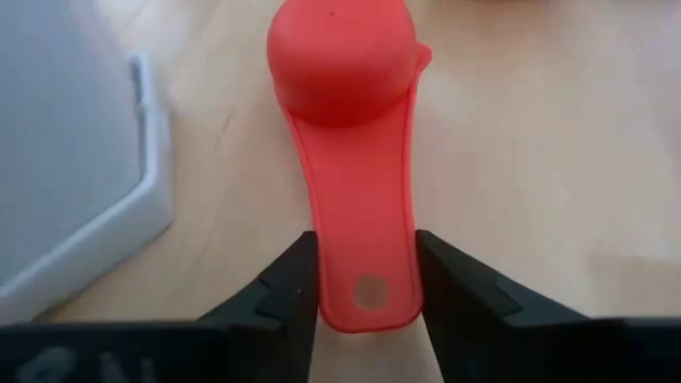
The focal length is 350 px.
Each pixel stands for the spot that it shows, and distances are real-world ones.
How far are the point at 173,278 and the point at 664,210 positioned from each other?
187mm

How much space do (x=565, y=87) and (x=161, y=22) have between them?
0.726ft

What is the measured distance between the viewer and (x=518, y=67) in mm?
176

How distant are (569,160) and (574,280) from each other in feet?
0.18

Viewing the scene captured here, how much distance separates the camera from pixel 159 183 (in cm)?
12.2

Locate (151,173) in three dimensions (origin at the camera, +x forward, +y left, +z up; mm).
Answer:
(119, 65, 5)

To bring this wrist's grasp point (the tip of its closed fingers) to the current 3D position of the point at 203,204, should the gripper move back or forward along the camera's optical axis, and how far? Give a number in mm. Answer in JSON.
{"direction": "forward", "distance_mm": 25}

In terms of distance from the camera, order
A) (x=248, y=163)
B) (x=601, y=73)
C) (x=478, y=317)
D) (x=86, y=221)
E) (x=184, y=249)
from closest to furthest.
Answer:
(x=478, y=317)
(x=86, y=221)
(x=184, y=249)
(x=248, y=163)
(x=601, y=73)

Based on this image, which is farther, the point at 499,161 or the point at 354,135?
the point at 499,161

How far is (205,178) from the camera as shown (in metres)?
0.14

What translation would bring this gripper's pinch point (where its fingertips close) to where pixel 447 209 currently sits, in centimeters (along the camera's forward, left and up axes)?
(2.5, -3.2, 1.1)

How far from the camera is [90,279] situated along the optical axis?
0.11m

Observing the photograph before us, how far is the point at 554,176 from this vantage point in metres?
0.14

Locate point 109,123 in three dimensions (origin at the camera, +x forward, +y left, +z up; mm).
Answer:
(105, 71, 20)

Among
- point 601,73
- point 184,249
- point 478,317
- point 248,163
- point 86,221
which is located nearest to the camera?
point 478,317

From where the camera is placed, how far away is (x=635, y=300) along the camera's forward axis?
4.54 inches

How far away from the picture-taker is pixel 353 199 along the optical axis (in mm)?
103

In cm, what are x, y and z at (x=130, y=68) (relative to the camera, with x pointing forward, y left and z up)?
(13.7, 8.4, 4.9)

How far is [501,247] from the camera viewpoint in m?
0.12

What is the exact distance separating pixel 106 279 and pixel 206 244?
0.04 meters

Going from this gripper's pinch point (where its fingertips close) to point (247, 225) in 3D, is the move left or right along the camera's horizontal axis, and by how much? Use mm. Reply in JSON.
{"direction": "left", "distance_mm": 45}

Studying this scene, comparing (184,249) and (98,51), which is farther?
(184,249)

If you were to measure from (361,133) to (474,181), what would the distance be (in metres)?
0.06

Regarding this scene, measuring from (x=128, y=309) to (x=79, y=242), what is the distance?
0.03m

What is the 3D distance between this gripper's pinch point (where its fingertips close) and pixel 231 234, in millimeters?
54

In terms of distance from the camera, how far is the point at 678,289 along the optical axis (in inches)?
4.62
